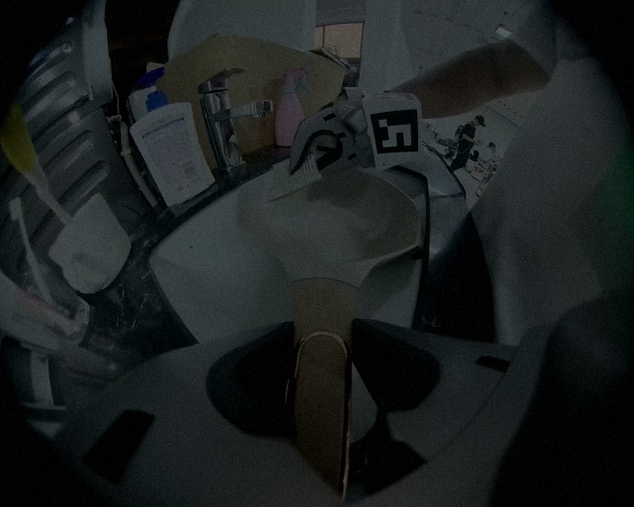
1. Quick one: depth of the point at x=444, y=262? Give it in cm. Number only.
13
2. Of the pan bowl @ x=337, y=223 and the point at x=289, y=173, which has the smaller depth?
point at x=289, y=173
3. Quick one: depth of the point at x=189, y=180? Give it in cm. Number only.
18
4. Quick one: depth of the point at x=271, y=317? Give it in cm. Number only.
17
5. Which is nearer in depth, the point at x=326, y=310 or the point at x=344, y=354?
point at x=344, y=354
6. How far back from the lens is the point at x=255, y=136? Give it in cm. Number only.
31
